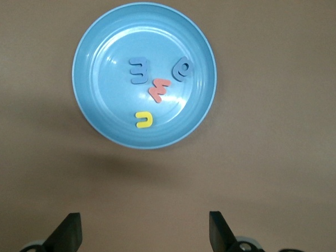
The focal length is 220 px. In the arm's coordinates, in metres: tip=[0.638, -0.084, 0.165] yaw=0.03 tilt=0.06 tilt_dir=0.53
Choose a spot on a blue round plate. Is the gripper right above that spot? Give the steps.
Blue round plate: pixel (94, 39)
Where the gripper would land: (145, 165)
Error right in the picture ≈ -0.068 m
Error up in the picture ≈ 0.179 m
Picture right, in the arm's axes = (cos(yaw), sin(yaw)) = (cos(0.03), sin(0.03)) = (1.000, 0.030)
Picture up, in the arm's axes = (-sin(yaw), cos(yaw)) = (-0.030, 1.000)
Move = error right × picture right + error up × picture up = -0.068 × (1.000, 0.030) + 0.179 × (-0.030, 1.000) = (-0.073, 0.177) m
Goal = tip + move = (0.638, -0.084) + (-0.073, 0.177) = (0.565, 0.093) m
Distance to move = √((-0.073)² + 0.177²) = 0.191 m
Lined up (within 0.02 m)? 0.191 ≥ 0.02, so no
